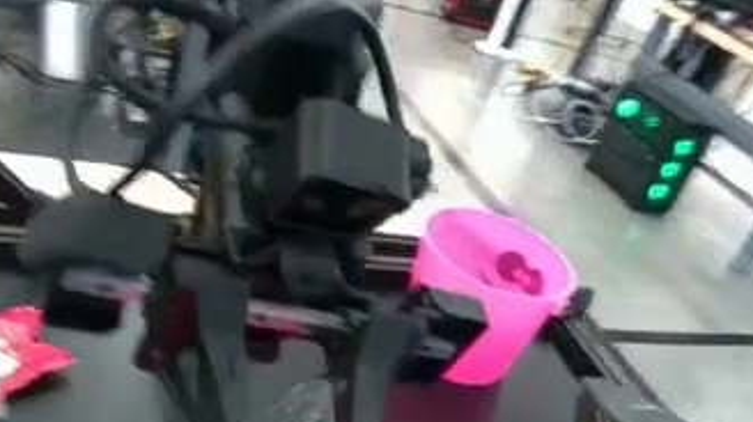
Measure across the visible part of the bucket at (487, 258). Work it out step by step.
Actual span ≈ 13.1 cm
Opposite edges: (421, 243), (530, 340)
Span in pixels = √((530 − 421)² + (340 − 243)²) = 146 px
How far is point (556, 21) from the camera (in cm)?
521.1
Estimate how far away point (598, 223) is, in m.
3.330
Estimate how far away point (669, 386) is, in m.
2.419
